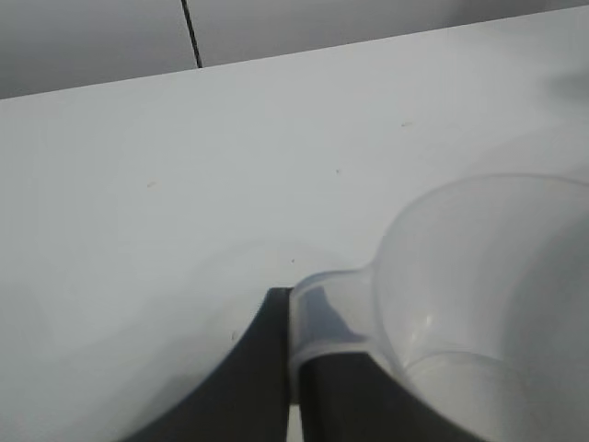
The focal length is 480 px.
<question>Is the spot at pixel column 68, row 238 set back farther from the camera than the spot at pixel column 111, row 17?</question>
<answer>Nope.</answer>
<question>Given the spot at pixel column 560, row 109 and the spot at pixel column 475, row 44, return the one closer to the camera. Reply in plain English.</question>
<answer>Of the spot at pixel column 560, row 109 and the spot at pixel column 475, row 44, the lower depth value goes to the spot at pixel column 560, row 109.</answer>
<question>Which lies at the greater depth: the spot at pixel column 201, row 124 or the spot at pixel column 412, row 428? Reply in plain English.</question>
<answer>Out of the spot at pixel column 201, row 124 and the spot at pixel column 412, row 428, the one further from the camera is the spot at pixel column 201, row 124.</answer>
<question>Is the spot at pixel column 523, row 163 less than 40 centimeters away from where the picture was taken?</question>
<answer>Yep.</answer>
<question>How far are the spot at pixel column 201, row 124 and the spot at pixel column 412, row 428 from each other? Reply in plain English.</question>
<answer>Going straight from the spot at pixel column 201, row 124 to the spot at pixel column 412, row 428 covers 25.7 centimeters.</answer>
